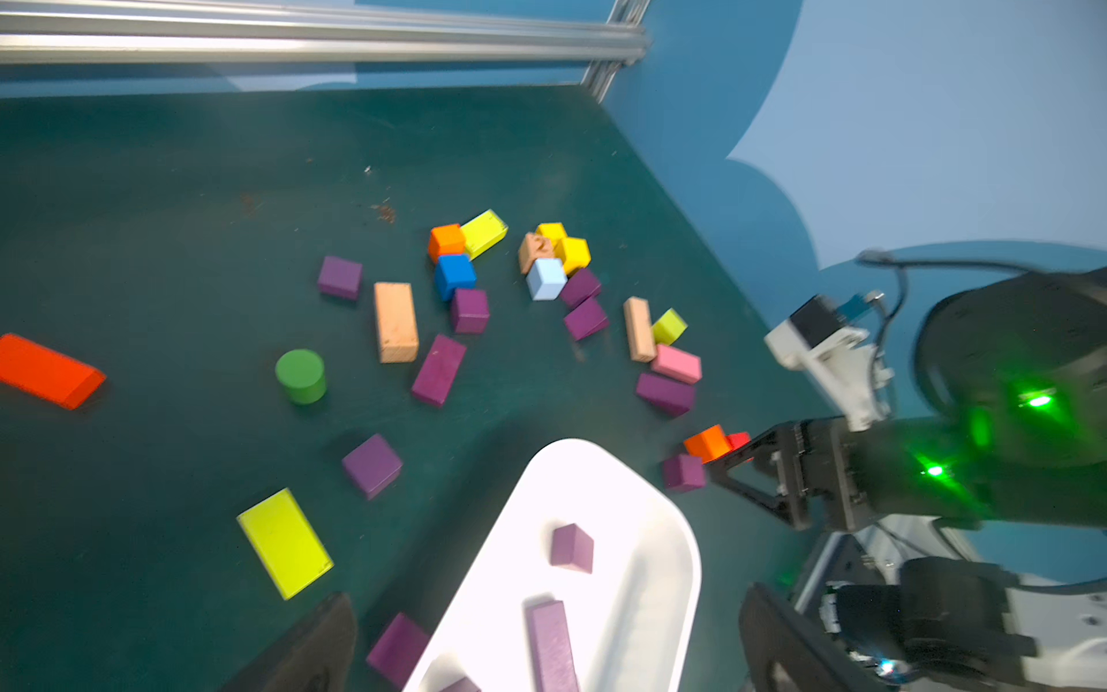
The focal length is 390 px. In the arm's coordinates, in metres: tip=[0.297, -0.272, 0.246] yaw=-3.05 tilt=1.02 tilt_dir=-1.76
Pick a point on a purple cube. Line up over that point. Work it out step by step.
Purple cube: pixel (371, 465)
Where the gripper would land: (417, 598)
Gap right in the picture ≈ -0.047 m
Gap up in the picture ≈ 0.077 m
Picture right, in the arm's axes = (cos(yaw), sin(yaw)) = (cos(-3.05), sin(-3.05)) = (-0.996, -0.091)
Picture up, in the arm's axes = (-sin(yaw), cos(yaw)) = (0.091, -0.996)
Move = gap right * picture right + gap up * picture up = -0.047 * (-0.996, -0.091) + 0.077 * (0.091, -0.996) = (0.054, -0.072) m
Goal = tip + move = (0.297, -0.272) + (0.054, -0.072) = (0.351, -0.344) m
Distance to move = sqrt(0.054^2 + (-0.072)^2) = 0.090 m
Lined up before moving (within 0.02 m)? 0.090 >= 0.02, so no
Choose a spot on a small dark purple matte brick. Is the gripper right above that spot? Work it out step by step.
Small dark purple matte brick: pixel (470, 299)
Where the gripper would land: (417, 598)
Gap right in the picture ≈ 0.009 m
Gap up in the picture ≈ 0.227 m
Picture right, in the arm's axes = (cos(yaw), sin(yaw)) = (cos(-3.05), sin(-3.05)) = (-0.996, -0.091)
Picture up, in the arm's axes = (-sin(yaw), cos(yaw)) = (0.091, -0.996)
Move = gap right * picture right + gap up * picture up = 0.009 * (-0.996, -0.091) + 0.227 * (0.091, -0.996) = (0.012, -0.227) m
Goal = tip + move = (0.297, -0.272) + (0.012, -0.227) = (0.309, -0.499) m
Distance to move = sqrt(0.012^2 + (-0.227)^2) = 0.227 m
Lined up (within 0.02 m)? 0.227 >= 0.02, so no
